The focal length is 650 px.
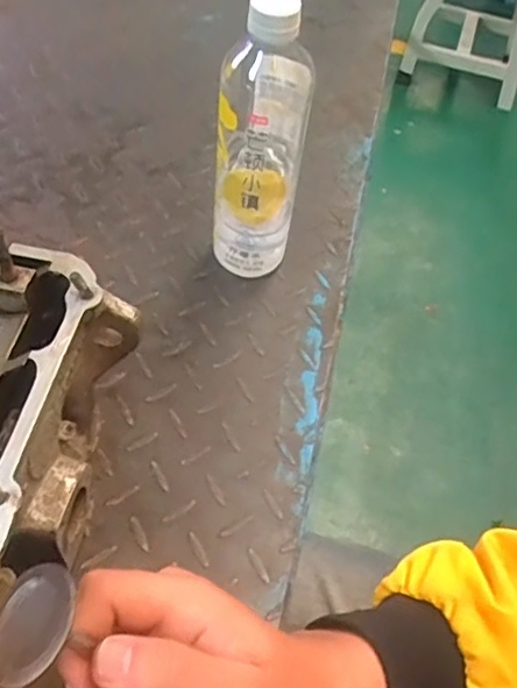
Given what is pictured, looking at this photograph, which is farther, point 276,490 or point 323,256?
point 323,256

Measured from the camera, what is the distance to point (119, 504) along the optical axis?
1.364ft

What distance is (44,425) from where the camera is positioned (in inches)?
12.74

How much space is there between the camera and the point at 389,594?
1.214 ft

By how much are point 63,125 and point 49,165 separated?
0.065m

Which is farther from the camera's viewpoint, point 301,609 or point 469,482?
point 469,482

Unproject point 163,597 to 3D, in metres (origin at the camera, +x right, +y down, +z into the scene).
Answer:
(-0.037, 0.098, 0.252)

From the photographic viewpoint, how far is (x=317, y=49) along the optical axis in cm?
77.1

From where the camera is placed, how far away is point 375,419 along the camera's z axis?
1253mm

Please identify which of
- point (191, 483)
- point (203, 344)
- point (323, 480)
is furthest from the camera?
point (323, 480)

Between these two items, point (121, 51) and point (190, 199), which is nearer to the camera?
point (190, 199)

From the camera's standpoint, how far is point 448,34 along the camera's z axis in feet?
7.528

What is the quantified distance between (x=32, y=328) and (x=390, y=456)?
3.089 ft

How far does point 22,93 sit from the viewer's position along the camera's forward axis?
0.674 metres

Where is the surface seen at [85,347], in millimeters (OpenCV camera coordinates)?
(-100, 2, 373)

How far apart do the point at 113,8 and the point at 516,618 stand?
2.607 feet

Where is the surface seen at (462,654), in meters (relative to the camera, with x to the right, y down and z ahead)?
(0.098, 0.150, 0.320)

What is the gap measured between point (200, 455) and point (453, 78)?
6.586ft

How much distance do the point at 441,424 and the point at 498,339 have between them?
280mm

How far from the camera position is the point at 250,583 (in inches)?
15.54

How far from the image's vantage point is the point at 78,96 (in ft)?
2.233

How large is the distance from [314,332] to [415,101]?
189.2 centimetres

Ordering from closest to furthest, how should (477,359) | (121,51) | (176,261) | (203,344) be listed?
(203,344), (176,261), (121,51), (477,359)
